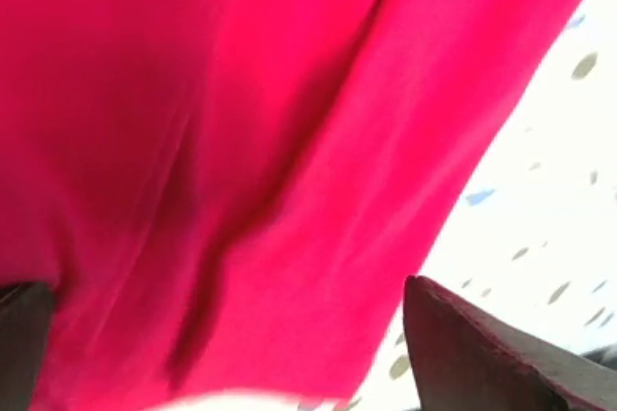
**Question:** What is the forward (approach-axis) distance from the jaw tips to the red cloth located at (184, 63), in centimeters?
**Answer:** About 2.4 cm.

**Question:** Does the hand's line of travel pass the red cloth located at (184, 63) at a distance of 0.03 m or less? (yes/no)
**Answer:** No.

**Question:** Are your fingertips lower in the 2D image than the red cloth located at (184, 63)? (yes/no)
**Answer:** Yes.

